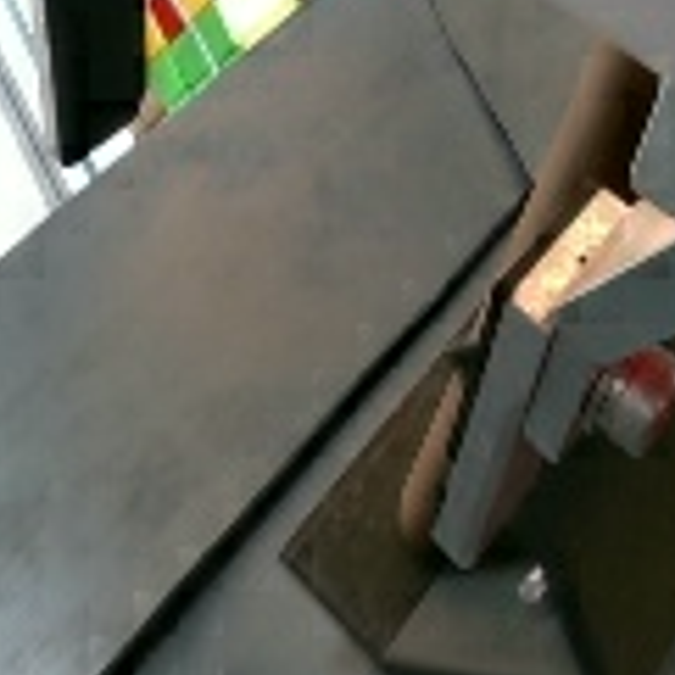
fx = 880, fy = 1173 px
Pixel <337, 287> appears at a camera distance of 48.9 centimetres.
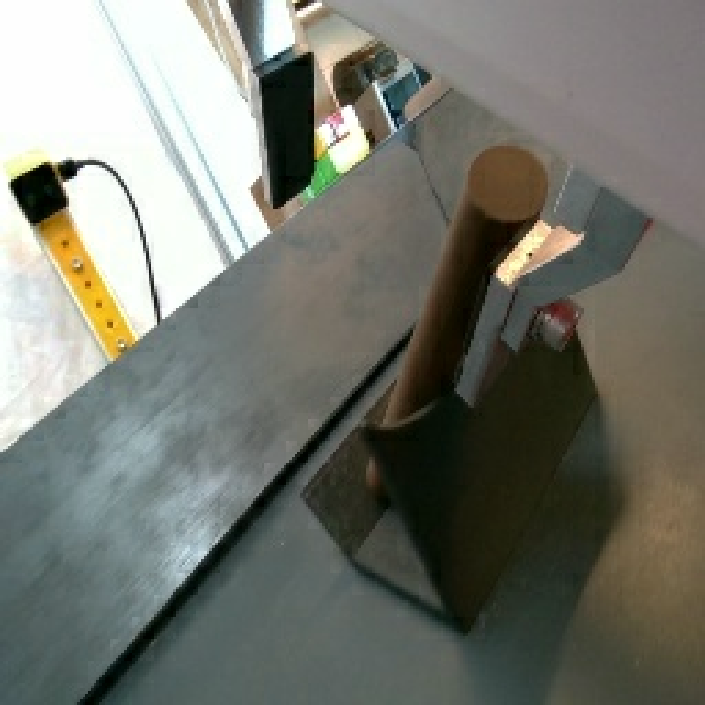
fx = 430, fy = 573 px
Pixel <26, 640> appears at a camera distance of 30.4 centimetres.
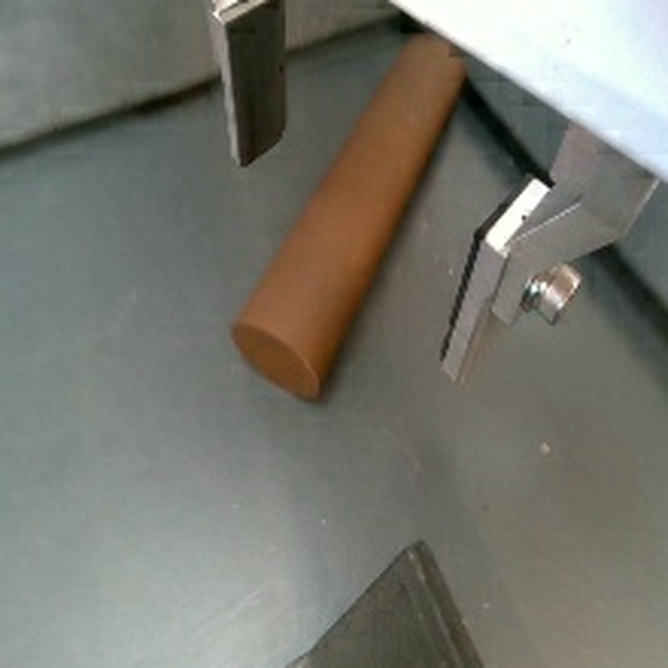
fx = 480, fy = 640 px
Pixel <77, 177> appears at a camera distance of 21.6 centimetres.
